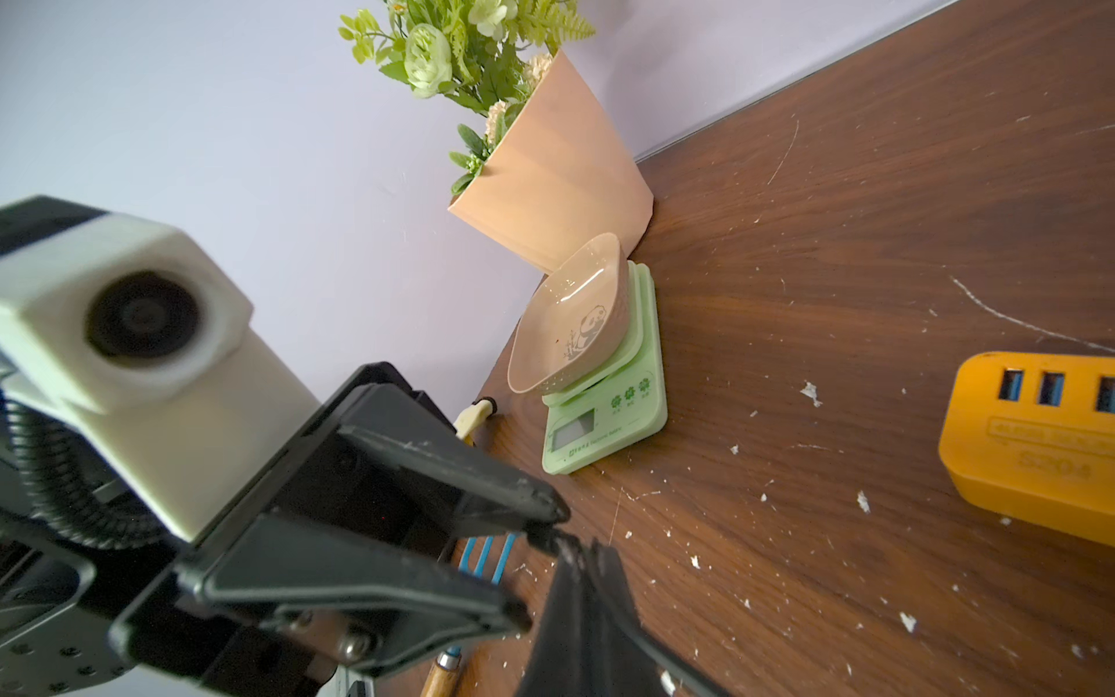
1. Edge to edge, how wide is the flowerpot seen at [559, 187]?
approx. 181 mm
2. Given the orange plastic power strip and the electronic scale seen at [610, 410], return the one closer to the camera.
the orange plastic power strip
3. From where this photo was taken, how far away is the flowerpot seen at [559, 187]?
approx. 393 mm
